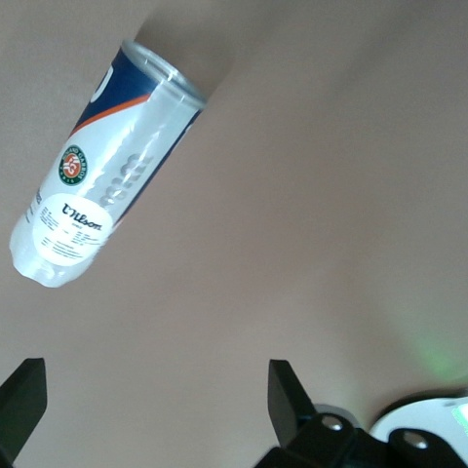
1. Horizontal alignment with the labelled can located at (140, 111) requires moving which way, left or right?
left
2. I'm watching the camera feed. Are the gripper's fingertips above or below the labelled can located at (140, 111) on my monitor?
below
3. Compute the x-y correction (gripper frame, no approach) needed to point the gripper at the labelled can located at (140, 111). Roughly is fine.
left by 2 cm / up by 14 cm
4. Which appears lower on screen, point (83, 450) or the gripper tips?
point (83, 450)
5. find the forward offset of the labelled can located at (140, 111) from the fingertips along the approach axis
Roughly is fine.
around 10 cm
